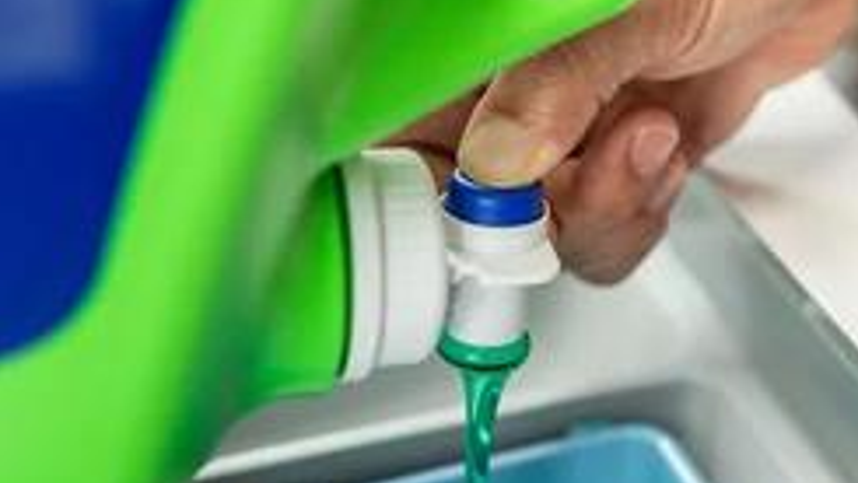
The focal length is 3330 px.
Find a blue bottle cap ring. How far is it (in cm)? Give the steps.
Location: (492, 204)
Edges: (446, 197), (544, 208)
Size in pixels = sqrt((544 - 446)**2 + (208 - 197)**2) = 99 px
Actual size ~ 2.4 cm
Depth = focal length * actual size / size in pixels = 3330 * 2.4 / 99 = 80.7 cm
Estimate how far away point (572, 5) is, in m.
0.763
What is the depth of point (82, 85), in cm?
69.2
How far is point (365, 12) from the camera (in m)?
0.742
